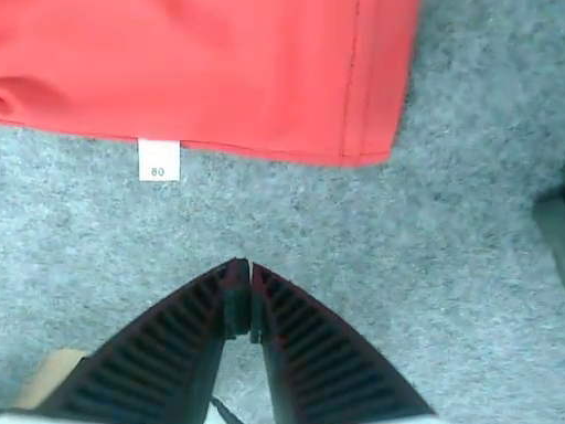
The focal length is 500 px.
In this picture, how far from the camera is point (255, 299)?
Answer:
124 mm
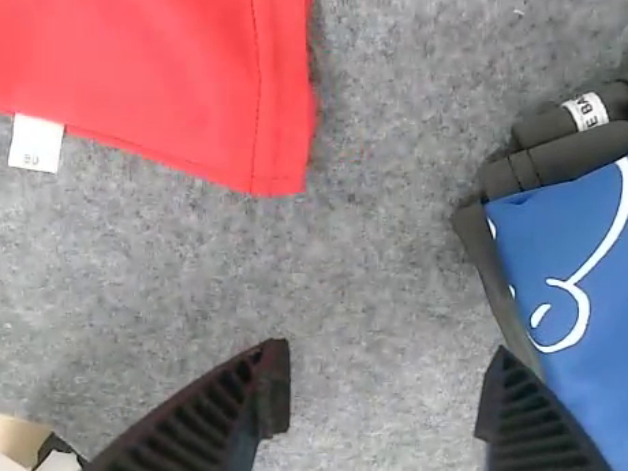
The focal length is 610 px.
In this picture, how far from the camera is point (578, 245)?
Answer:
192 mm
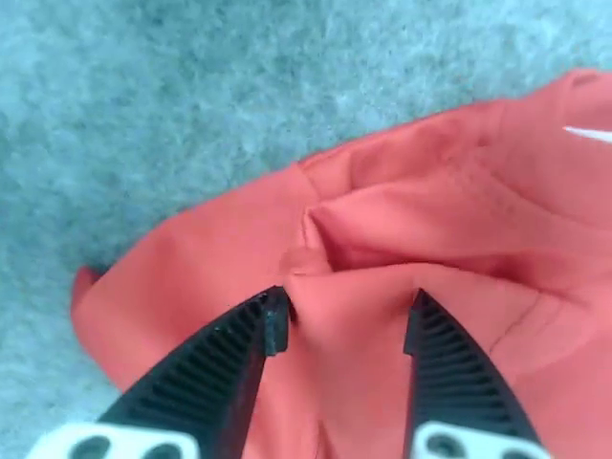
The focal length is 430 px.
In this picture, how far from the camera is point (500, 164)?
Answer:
125 mm
